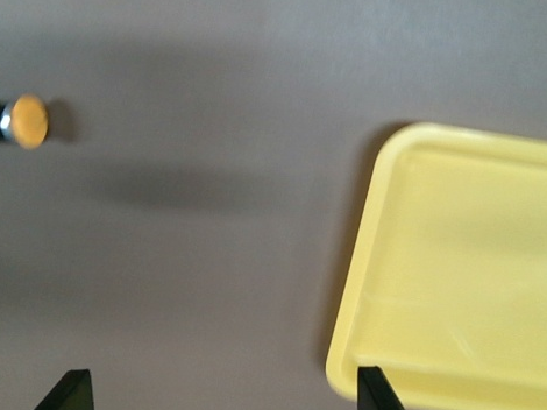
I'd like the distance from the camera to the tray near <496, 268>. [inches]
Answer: 16.2
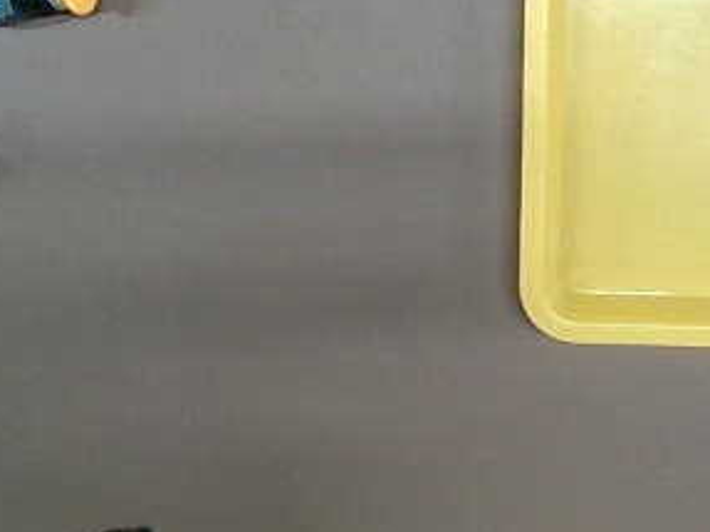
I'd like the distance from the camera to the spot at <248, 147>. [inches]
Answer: 24.9
